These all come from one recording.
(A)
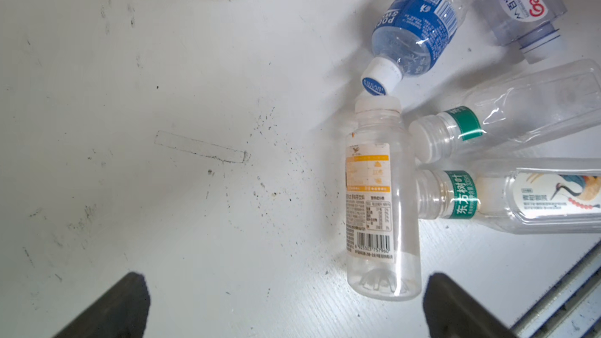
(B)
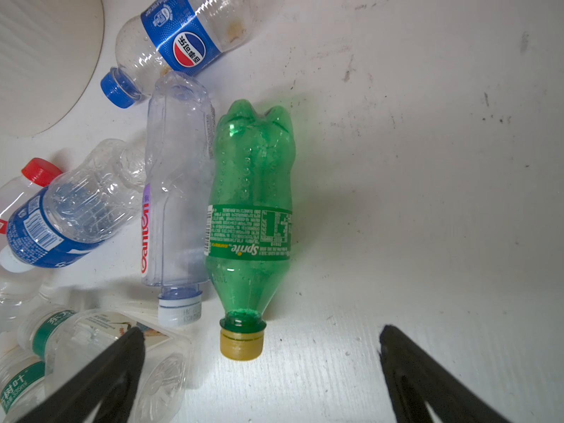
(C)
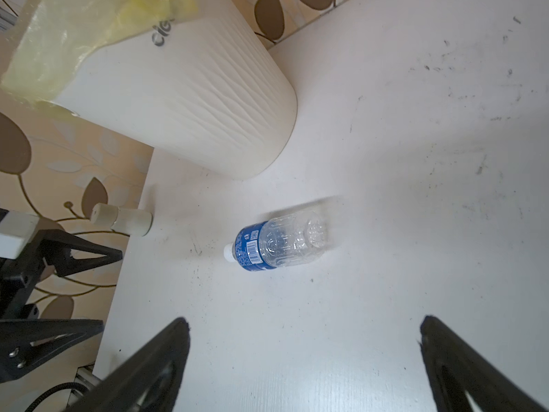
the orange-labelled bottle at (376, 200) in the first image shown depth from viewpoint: 21.9 centimeters
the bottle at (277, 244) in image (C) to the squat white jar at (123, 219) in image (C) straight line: 47.9 centimeters
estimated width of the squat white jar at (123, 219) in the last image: 5.8 centimeters
